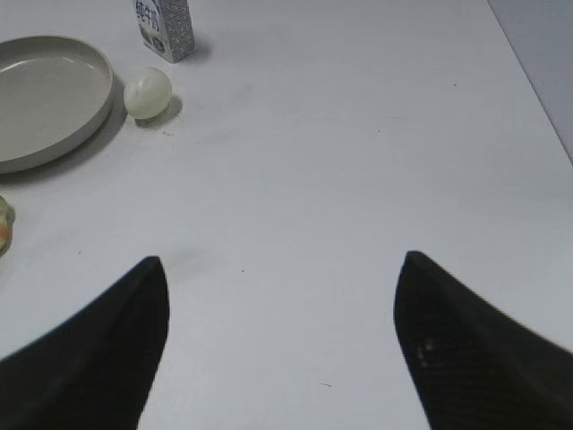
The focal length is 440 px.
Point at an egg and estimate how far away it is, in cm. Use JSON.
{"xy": [148, 94], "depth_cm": 45.1}
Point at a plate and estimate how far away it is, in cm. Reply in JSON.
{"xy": [85, 125], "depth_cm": 44.4}
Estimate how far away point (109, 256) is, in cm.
39.0
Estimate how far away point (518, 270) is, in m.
0.37
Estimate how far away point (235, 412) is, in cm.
31.0
